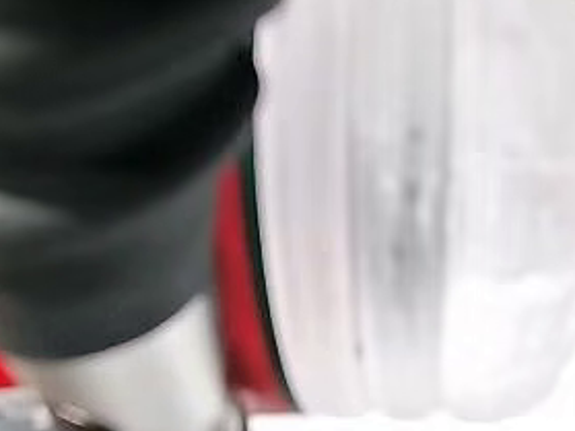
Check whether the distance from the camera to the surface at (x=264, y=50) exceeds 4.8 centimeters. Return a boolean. True
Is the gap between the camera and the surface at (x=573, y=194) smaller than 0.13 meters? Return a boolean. True
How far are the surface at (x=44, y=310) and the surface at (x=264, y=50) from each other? 4.0 centimeters.
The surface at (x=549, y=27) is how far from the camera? 8.7 centimeters.
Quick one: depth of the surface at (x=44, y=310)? 7.5 centimeters.
